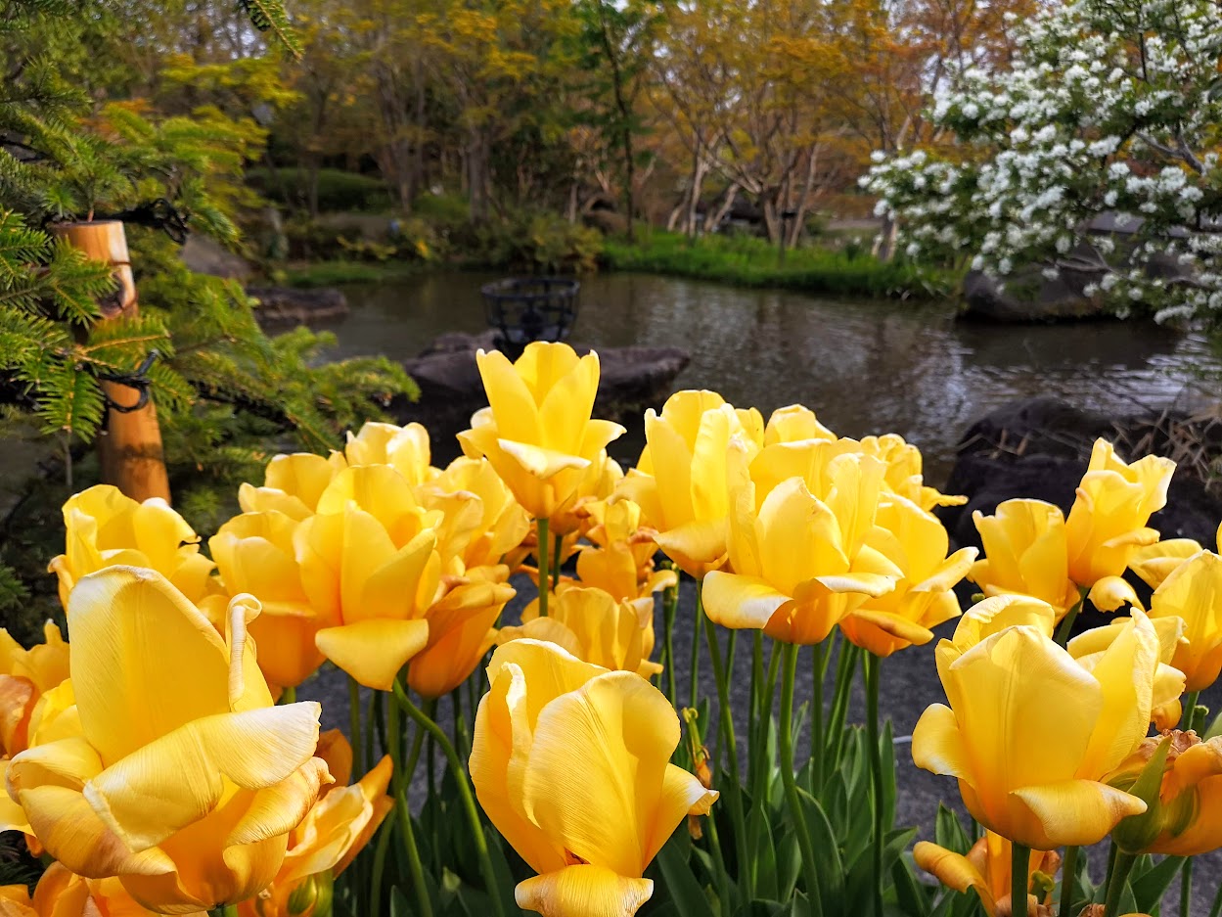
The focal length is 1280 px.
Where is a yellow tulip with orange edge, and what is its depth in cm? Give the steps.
Position in the image: (1020, 725)
Edge pixels: (926, 769), (1153, 691)
Span in the image = √((1153 − 926)² + (769 − 691)²) = 240 px
Real span ≈ 7.2 cm
Distance = focal length × real span / span in the image = 1280 × 7.2 / 240 = 38.4 cm
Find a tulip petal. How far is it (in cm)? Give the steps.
Position in the image: (202, 770)
Edge pixels: (97, 812), (317, 721)
Span in the image = √((317 − 97)² + (812 − 721)²) = 238 px
Real span ≈ 6.5 cm
Distance = focal length × real span / span in the image = 1280 × 6.5 / 238 = 35.0 cm
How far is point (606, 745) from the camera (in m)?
0.373
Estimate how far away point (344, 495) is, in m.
0.458
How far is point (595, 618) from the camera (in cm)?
47.4
